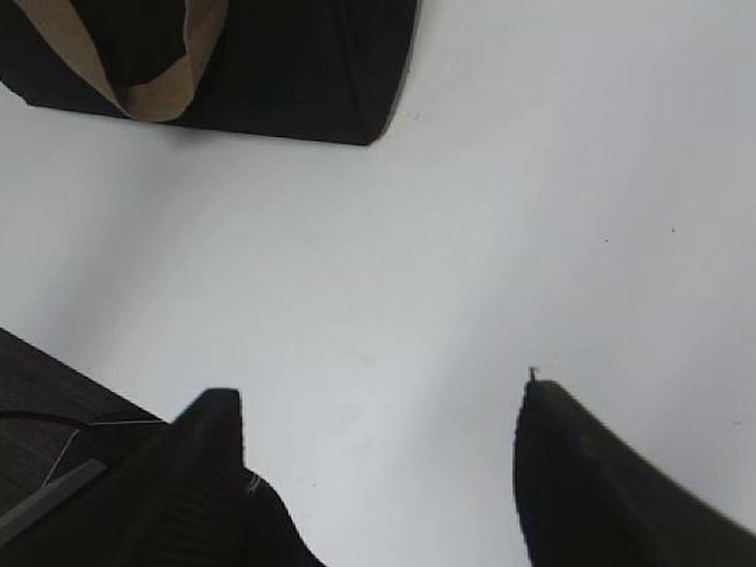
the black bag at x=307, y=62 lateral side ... left
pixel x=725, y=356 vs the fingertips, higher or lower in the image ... higher
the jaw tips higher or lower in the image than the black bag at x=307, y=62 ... lower
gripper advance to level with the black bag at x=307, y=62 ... 10.9 in
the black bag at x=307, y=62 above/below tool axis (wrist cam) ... up by 1.4 in
